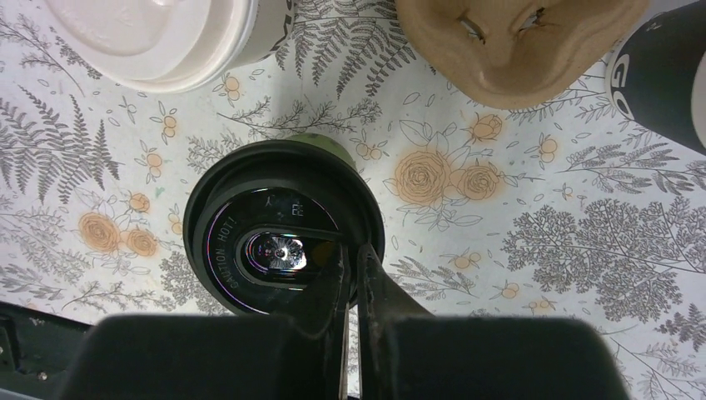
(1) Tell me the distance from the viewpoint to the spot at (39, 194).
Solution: 31.8 cm
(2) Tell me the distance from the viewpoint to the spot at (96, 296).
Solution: 35.3 cm
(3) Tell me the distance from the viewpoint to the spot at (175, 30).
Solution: 13.4 cm
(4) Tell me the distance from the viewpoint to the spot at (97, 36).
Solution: 14.1 cm
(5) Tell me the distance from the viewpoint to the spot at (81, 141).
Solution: 29.3 cm
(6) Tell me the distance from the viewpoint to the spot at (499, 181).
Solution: 26.1 cm
